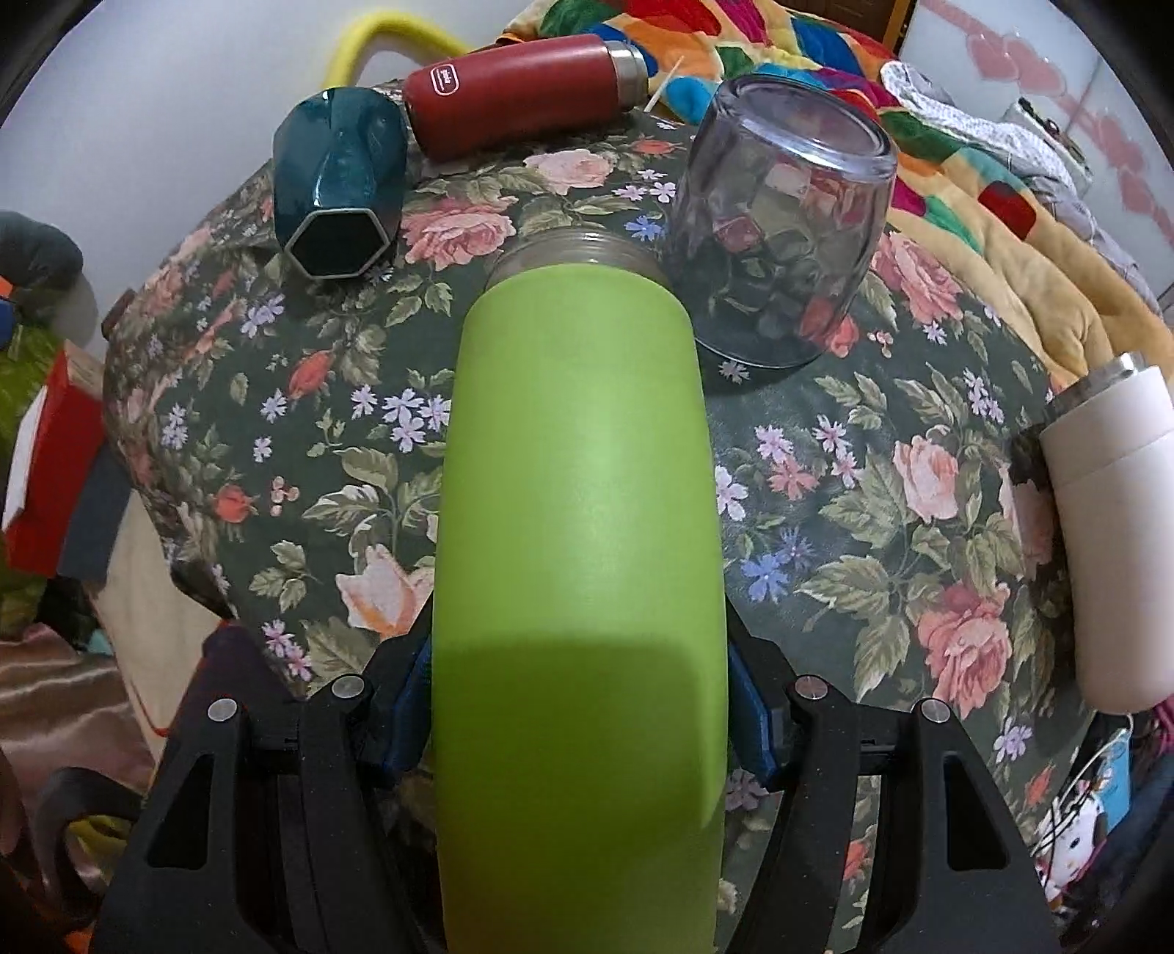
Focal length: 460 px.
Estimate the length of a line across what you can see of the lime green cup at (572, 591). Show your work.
True size ≈ 5.4 cm
Edge pixels: (435, 591), (723, 591)
Size in pixels = 723 - 435 = 288 px
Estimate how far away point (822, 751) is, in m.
0.055
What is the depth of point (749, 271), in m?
0.113
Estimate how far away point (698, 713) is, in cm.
6.8
